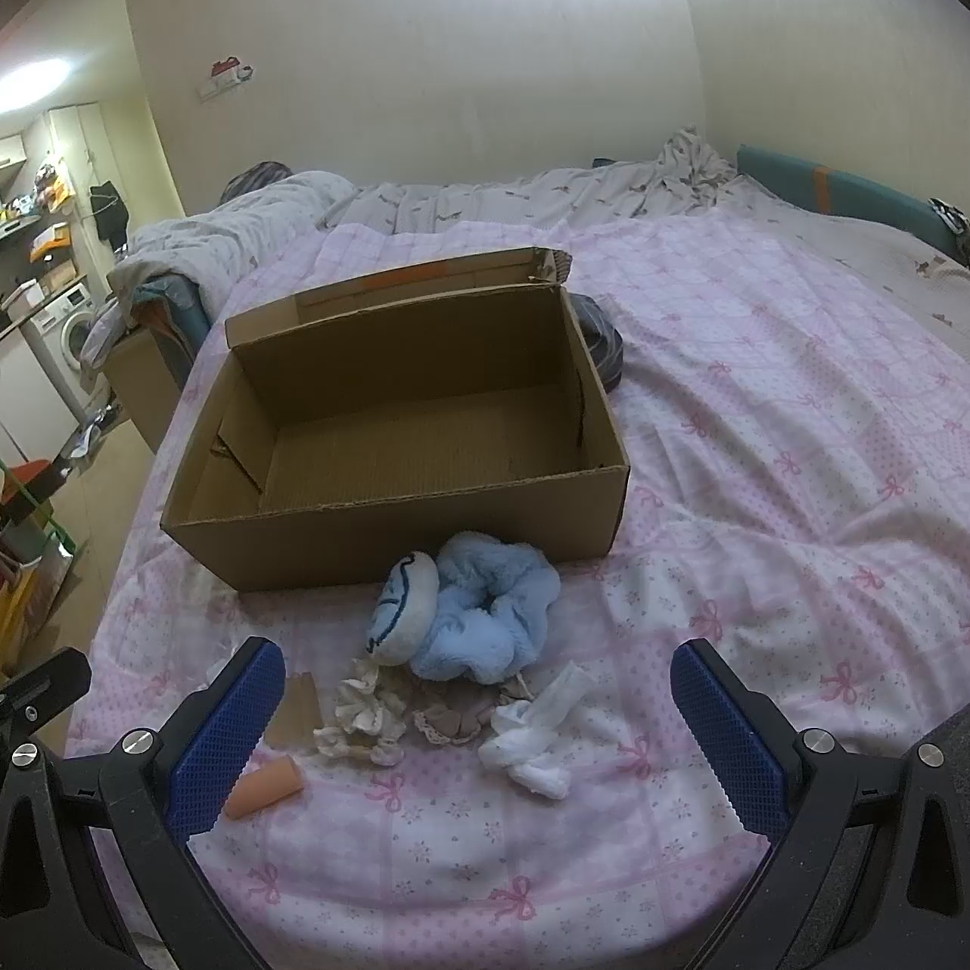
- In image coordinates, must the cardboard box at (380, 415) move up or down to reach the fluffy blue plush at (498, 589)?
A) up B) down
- B) down
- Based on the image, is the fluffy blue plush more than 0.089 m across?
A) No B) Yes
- A) No
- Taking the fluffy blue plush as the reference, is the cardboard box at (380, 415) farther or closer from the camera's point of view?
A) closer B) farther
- B) farther
